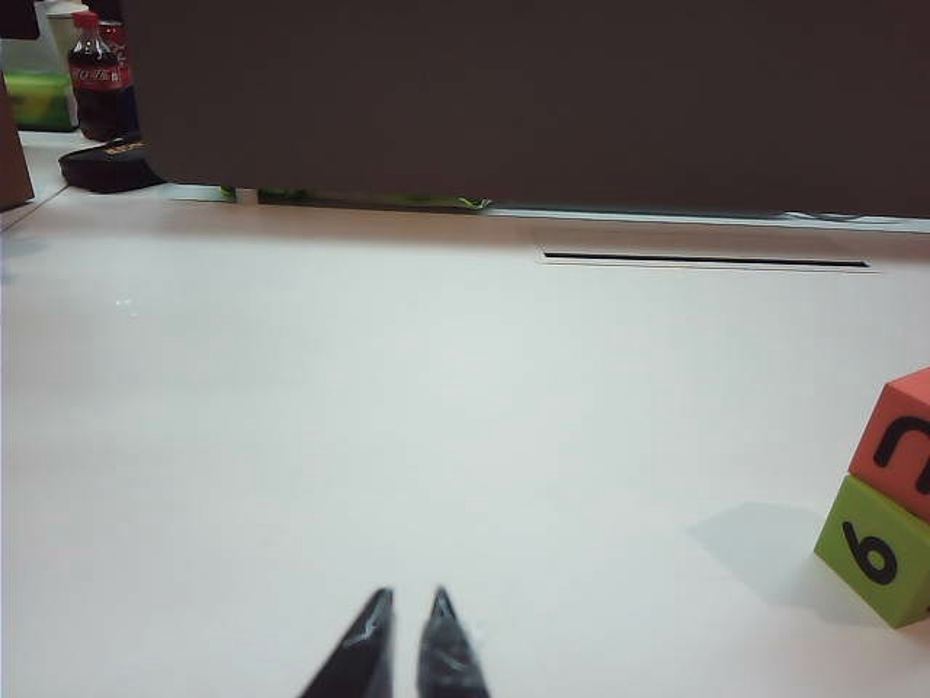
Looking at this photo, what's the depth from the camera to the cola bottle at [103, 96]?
874 mm
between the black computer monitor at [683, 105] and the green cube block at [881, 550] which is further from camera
the black computer monitor
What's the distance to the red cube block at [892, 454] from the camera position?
297 mm
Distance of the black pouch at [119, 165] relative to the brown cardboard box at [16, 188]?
106 mm
